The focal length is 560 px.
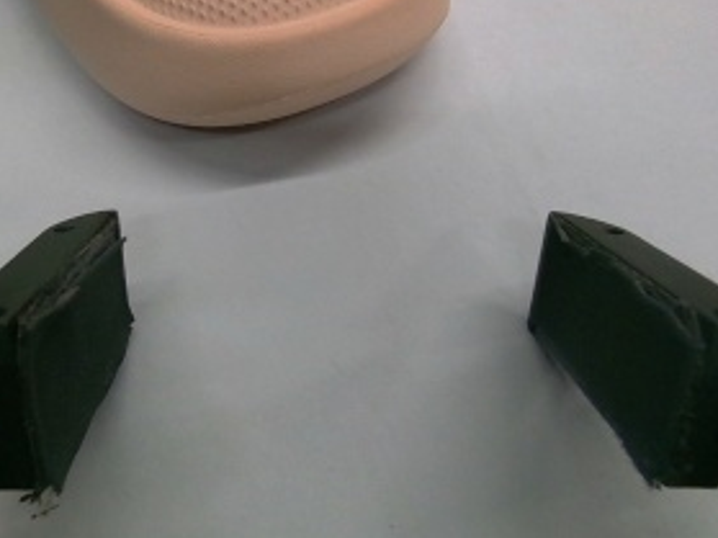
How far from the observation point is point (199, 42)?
0.336ft

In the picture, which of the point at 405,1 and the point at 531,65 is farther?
the point at 531,65

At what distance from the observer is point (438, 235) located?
0.393ft

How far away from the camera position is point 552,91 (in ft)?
0.467

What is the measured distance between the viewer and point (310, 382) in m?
0.103

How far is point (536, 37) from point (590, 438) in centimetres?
10.3

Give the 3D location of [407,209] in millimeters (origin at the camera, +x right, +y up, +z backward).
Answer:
(10, 13, -122)

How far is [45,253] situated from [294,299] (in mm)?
48

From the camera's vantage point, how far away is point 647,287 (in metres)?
0.077

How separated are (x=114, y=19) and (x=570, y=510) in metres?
0.124

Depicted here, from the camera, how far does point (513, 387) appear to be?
107 mm

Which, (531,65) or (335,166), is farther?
(531,65)

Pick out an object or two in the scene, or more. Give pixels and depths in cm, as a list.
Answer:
- pink slipper (266, 24): 10.3 cm

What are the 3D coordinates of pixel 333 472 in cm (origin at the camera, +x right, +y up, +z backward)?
(-0.5, -3.5, -9.7)

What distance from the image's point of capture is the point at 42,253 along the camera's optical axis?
0.076 meters

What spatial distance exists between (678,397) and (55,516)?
0.094 m

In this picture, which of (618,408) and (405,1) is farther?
(405,1)

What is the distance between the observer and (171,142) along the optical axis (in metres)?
0.124
